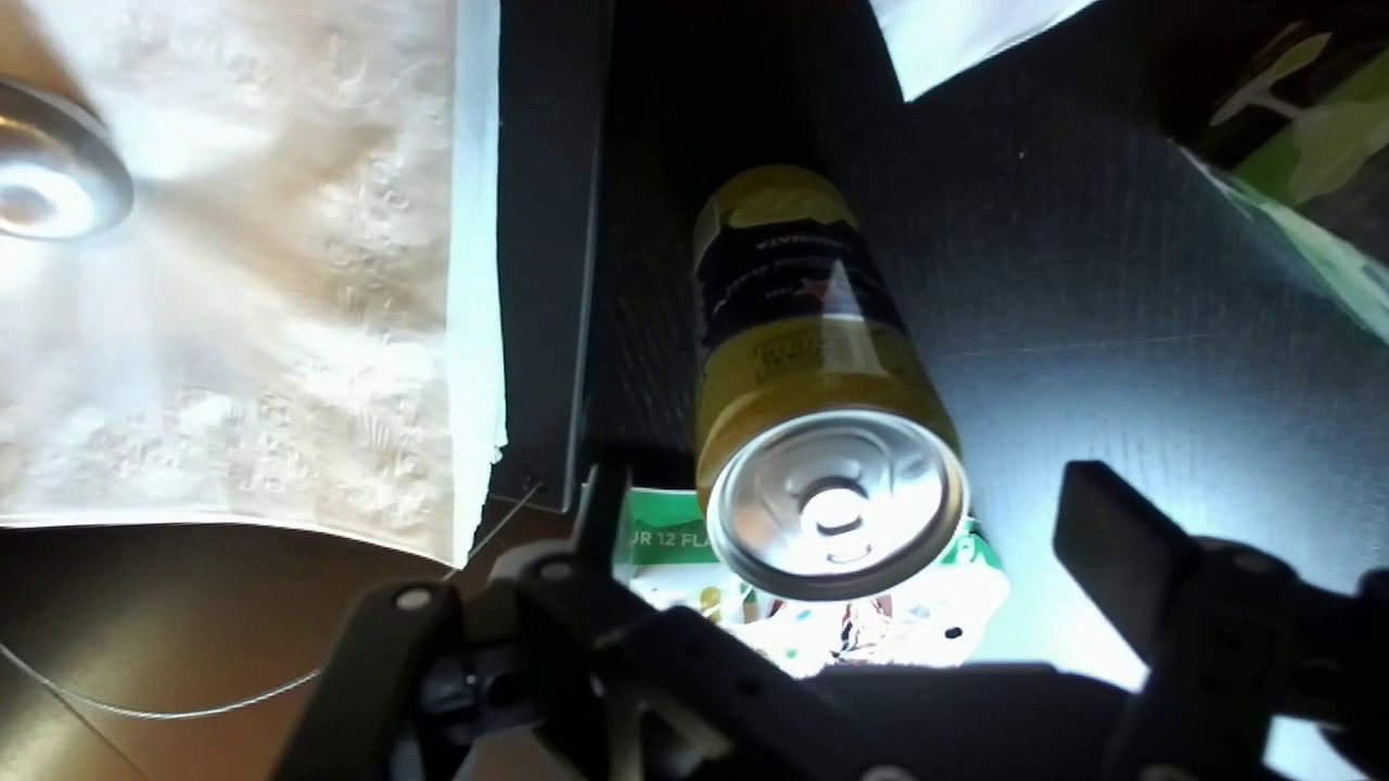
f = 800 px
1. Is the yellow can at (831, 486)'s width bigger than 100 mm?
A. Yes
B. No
B
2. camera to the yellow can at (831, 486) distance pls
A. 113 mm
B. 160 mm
B
